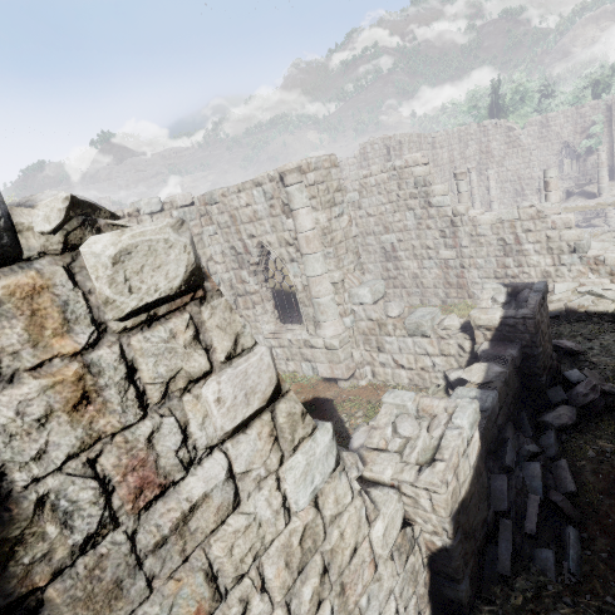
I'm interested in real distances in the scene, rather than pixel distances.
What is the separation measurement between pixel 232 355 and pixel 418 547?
3832 millimetres

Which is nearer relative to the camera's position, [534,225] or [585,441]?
[585,441]

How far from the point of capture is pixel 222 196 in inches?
504

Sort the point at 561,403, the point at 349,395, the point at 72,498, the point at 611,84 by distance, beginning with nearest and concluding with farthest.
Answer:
the point at 72,498
the point at 561,403
the point at 349,395
the point at 611,84

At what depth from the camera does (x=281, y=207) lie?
11.5 metres

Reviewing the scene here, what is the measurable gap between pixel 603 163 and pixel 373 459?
28.3 metres

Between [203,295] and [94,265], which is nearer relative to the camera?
[94,265]

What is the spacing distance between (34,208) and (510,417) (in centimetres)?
838

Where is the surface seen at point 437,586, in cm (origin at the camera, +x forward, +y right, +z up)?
(514, 165, -351)

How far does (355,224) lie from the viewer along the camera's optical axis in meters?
18.0

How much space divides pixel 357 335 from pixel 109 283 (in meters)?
9.73

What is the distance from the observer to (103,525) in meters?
2.15

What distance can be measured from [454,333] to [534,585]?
5.37m

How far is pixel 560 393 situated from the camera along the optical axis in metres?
8.11

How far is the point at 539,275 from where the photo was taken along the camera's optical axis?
1368 cm

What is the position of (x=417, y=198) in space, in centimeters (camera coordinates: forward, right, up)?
(1559, 438, 434)

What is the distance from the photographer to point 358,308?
11.1 m

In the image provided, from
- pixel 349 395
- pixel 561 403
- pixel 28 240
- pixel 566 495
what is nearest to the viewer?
pixel 28 240

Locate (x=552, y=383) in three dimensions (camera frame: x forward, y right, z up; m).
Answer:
(8.67, 5.42, -1.66)

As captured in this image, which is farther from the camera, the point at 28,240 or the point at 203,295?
the point at 203,295

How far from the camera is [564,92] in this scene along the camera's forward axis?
35466mm

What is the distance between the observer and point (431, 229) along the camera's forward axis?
15.7m

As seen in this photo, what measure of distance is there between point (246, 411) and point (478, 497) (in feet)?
13.8
